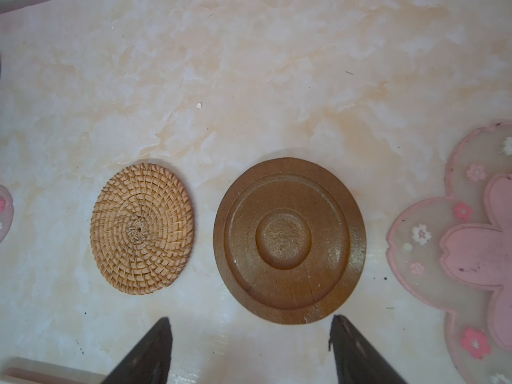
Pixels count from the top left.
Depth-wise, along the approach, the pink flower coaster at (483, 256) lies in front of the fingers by 5 cm.
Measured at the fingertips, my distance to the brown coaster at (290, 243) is 8 cm.
